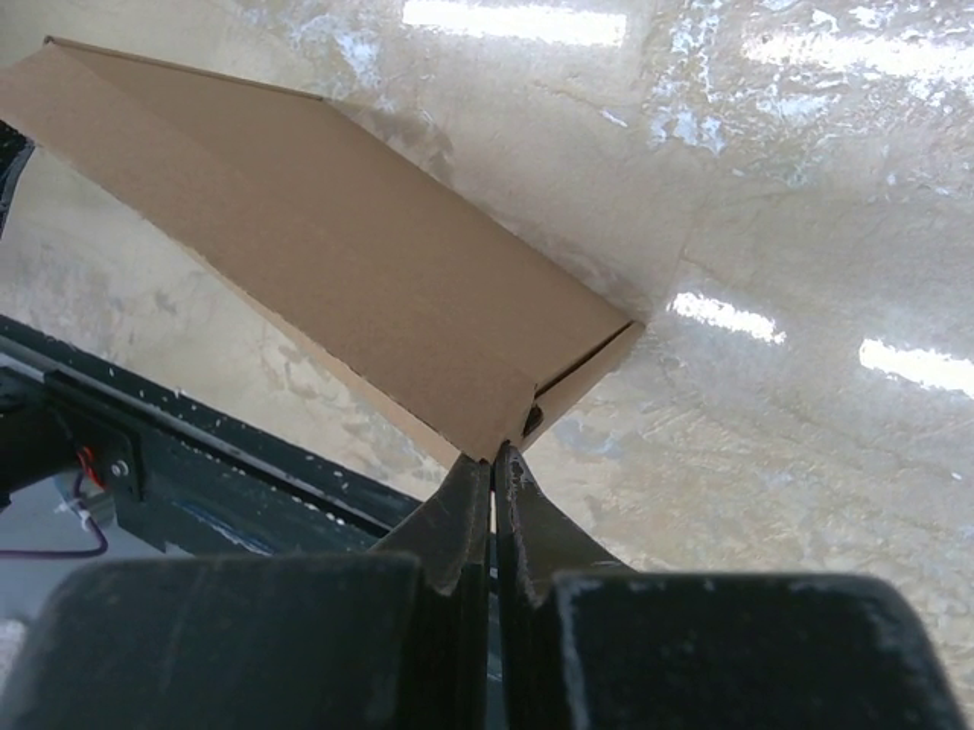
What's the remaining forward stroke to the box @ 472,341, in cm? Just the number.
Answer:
2.9
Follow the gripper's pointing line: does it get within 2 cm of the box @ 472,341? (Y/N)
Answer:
Y
